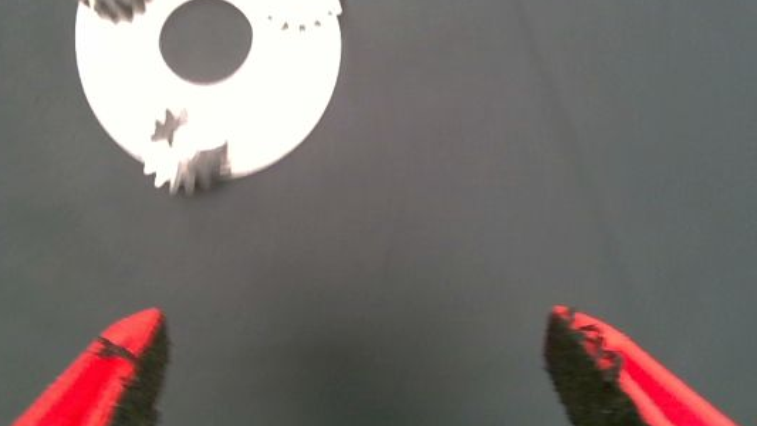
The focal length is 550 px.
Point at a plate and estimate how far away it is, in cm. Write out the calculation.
Pixel: (276, 88)
Endpoints: (75, 44), (341, 44)
Span in the image = 341 - 75 = 266 px
Physical span ≈ 13.9 cm
Distance from the camera = focal length × physical span / span in the image = 550 × 13.9 / 266 = 28.7 cm
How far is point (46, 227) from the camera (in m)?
0.296
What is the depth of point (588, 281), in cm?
28.0
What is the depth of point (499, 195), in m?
0.279
